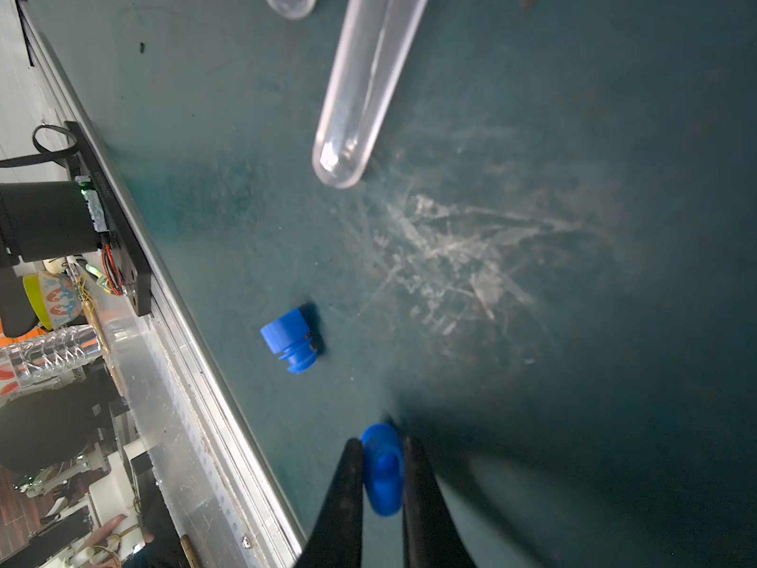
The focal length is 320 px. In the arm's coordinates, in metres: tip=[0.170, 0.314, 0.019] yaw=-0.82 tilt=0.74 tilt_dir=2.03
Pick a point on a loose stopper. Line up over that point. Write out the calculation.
Loose stopper: at (288, 345)
Spot straight below the gripper: (379, 458)
Gap right in the picture: about -0.040 m
Gap up in the picture: about 0.023 m
Picture right, in the arm's axes = (cos(yaw), sin(yaw)) = (cos(-0.82), sin(-0.82)) = (0.682, -0.731)
Picture up, in the arm's axes = (-sin(yaw), cos(yaw)) = (0.731, 0.682)
Move = gap right * picture right + gap up * picture up = -0.040 * (0.682, -0.731) + 0.023 * (0.731, 0.682) = (-0.010, 0.045) m
Target = tip + move = (0.170, 0.314) + (-0.010, 0.045) = (0.160, 0.359) m
Length of the move = sqrt((-0.010)^2 + 0.045^2) = 0.046 m
Lined up before moving (within 0.02 m)? 0.046 >= 0.02, so no
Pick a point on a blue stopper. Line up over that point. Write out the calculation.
Blue stopper: at (384, 486)
Spot straight below the gripper: (379, 458)
Gap right in the picture: about 0.008 m
Gap up in the picture: about 0.002 m
Picture right, in the arm's axes = (cos(yaw), sin(yaw)) = (cos(-0.82), sin(-0.82)) = (0.682, -0.731)
Picture up, in the arm's axes = (-sin(yaw), cos(yaw)) = (0.731, 0.682)
Move = gap right * picture right + gap up * picture up = 0.008 * (0.682, -0.731) + 0.002 * (0.731, 0.682) = (0.007, -0.004) m
Target = tip + move = (0.170, 0.314) + (0.007, -0.004) = (0.177, 0.310) m
Length of the move = sqrt(0.007^2 + (-0.004)^2) = 0.008 m
Lined up before moving (within 0.02 m)? 0.008 < 0.02, so yes
